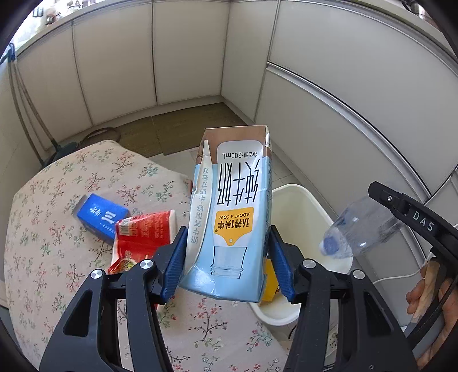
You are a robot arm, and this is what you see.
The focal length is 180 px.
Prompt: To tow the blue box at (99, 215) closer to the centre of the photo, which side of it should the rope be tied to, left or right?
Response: right

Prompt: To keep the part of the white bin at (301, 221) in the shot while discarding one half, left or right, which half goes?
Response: left

